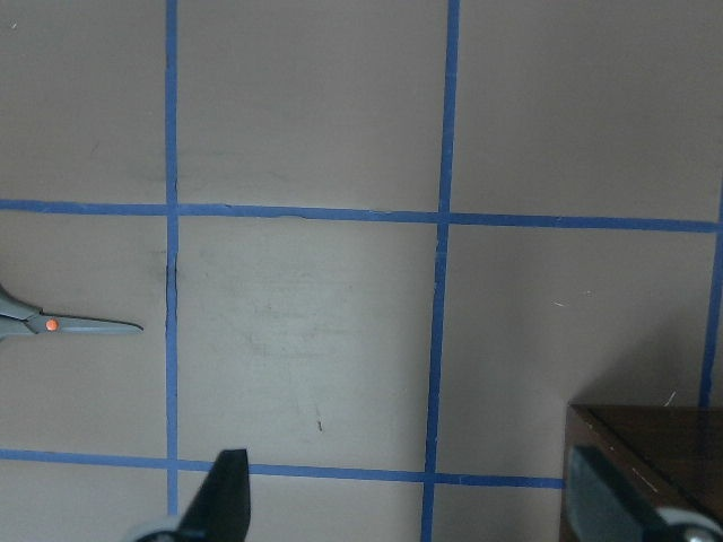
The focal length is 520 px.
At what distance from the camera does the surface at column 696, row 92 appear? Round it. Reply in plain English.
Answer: The z-distance from the camera to the surface at column 696, row 92 is 0.44 m.
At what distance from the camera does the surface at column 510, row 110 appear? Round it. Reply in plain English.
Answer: The z-distance from the camera to the surface at column 510, row 110 is 0.45 m.
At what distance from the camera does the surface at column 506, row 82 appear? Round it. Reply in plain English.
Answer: The z-distance from the camera to the surface at column 506, row 82 is 0.45 m.
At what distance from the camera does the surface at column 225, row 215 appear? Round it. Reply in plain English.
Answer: The z-distance from the camera to the surface at column 225, row 215 is 0.47 m.
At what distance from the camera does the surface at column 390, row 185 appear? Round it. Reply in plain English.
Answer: The z-distance from the camera to the surface at column 390, row 185 is 0.46 m.
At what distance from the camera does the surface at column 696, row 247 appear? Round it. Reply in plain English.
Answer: The z-distance from the camera to the surface at column 696, row 247 is 0.45 m.
